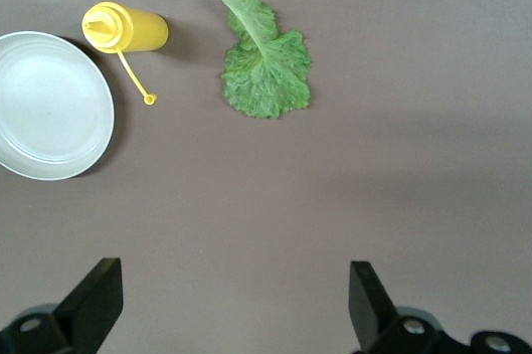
Project the fingertip-to-green lettuce leaf vector onto the approach axis: how long is it, in inches? Round it. Number only.
13
how far is the yellow squeeze bottle off the gripper centerline, left or right, in inches? Round it. Number only. Positive means left.
5
Depth estimate for the yellow squeeze bottle, please. [inches] Round it. Number only.
15
To center the green lettuce leaf on the gripper's axis, what sideways and vertical motion is required, in inches? Round it. Number only. Use signs: + is left and up.
[-1, 4]
up or down, tool frame, gripper line to the yellow squeeze bottle, how far
[inches] Round it. Number only. Use signs: + is up.
5
